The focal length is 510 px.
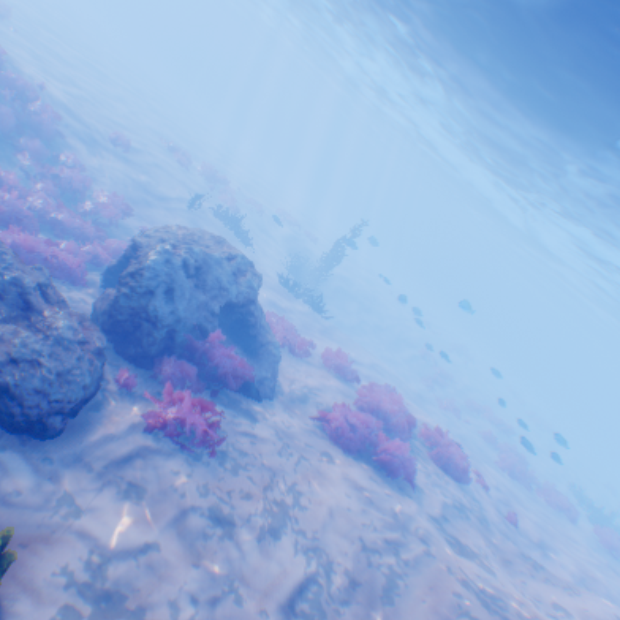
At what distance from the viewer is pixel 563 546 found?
17244 millimetres

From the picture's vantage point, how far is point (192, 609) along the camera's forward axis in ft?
21.6

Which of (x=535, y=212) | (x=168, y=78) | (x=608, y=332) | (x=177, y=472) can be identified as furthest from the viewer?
(x=608, y=332)

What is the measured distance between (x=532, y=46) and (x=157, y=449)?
16362mm

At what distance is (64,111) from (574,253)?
126ft

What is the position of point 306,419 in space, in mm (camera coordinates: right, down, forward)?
(-165, 2521, 12471)

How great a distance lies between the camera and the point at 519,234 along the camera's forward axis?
55573 mm

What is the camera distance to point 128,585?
20.8 ft

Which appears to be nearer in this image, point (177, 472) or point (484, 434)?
point (177, 472)

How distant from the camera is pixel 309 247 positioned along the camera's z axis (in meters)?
38.0

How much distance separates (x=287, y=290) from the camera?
82.7 ft

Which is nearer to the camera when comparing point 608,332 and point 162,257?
point 162,257

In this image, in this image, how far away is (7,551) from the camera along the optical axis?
530cm

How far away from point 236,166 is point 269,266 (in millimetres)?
17032

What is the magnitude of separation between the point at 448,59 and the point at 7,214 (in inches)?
782

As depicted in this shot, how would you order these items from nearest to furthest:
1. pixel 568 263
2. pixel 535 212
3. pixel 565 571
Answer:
pixel 565 571, pixel 535 212, pixel 568 263

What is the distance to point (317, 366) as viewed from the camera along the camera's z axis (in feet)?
56.2

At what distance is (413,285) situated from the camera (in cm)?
7361

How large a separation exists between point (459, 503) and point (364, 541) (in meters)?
5.18

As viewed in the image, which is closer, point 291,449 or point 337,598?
point 337,598

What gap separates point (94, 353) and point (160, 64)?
70.5 metres

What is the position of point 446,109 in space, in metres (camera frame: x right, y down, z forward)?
(8.39, -12.59, 31.07)

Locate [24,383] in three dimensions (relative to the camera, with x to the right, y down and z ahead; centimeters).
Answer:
(-397, 99, 684)
